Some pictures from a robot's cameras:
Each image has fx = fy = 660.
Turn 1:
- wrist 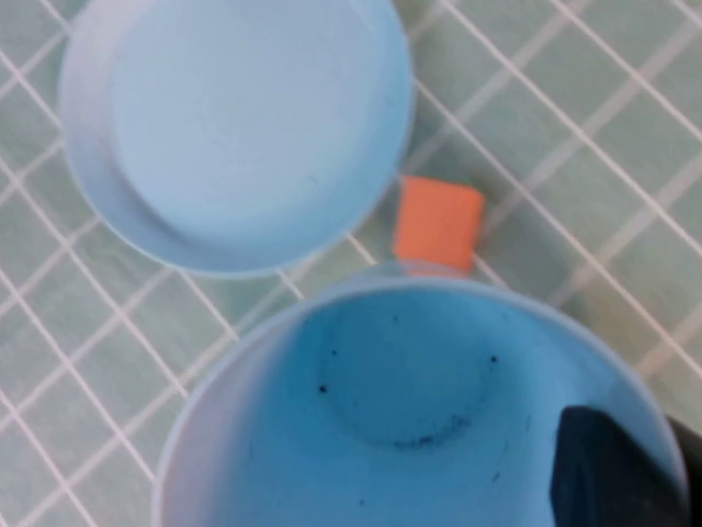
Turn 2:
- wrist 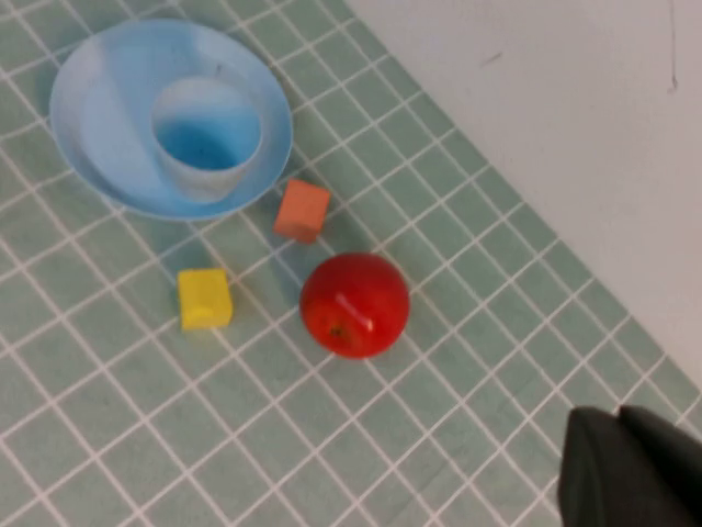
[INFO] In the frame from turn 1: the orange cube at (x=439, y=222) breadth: 40 mm
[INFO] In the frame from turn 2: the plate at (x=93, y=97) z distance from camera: 547 mm
